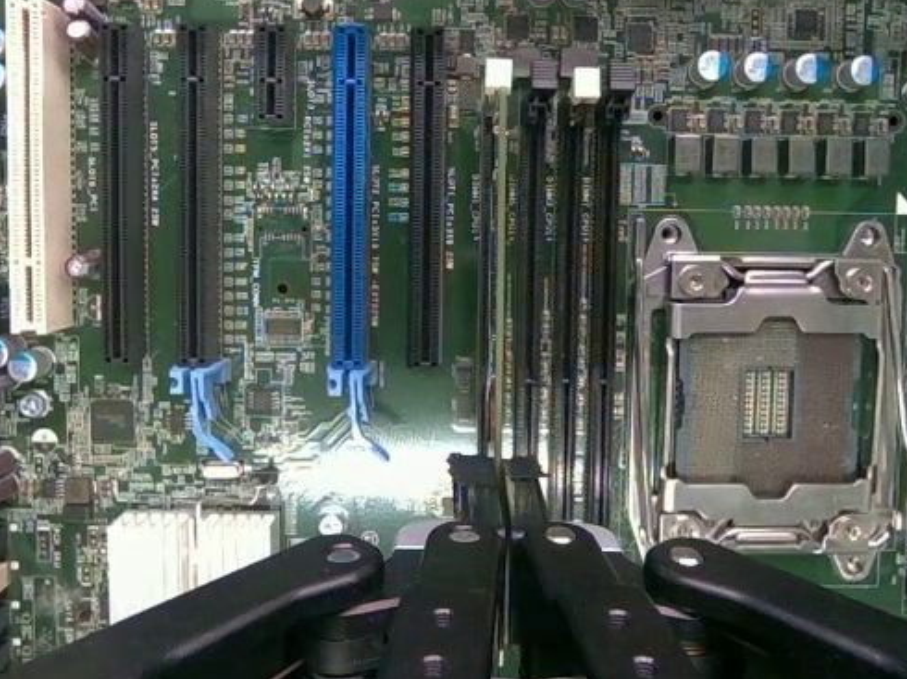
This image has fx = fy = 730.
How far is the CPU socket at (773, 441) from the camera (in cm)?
20.5
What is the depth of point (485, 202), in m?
0.20
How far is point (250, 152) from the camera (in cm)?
20.0
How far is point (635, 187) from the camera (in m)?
0.20
